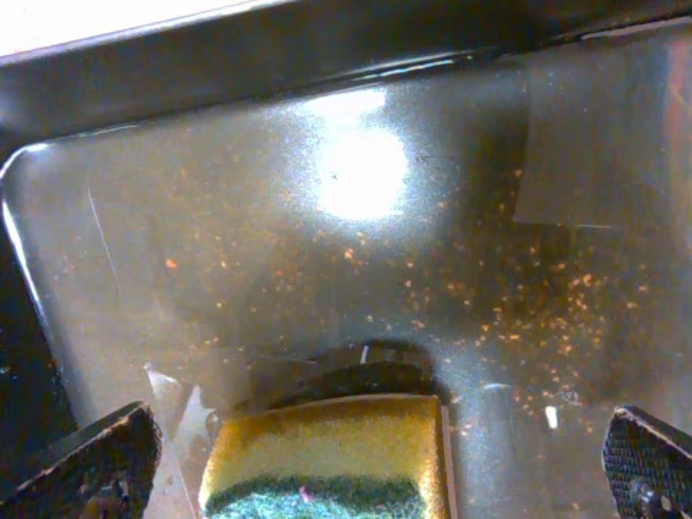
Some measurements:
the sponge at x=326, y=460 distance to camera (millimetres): 100
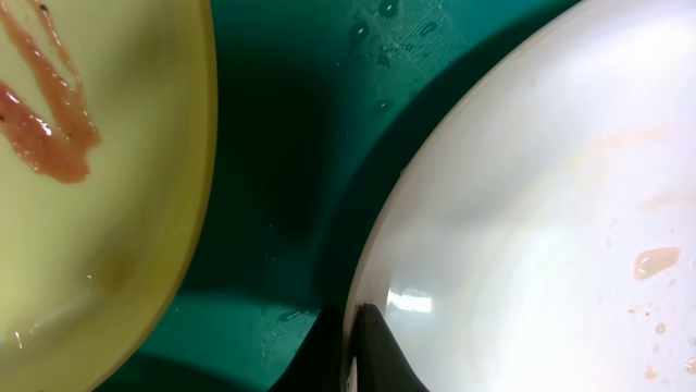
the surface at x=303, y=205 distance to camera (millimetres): 91
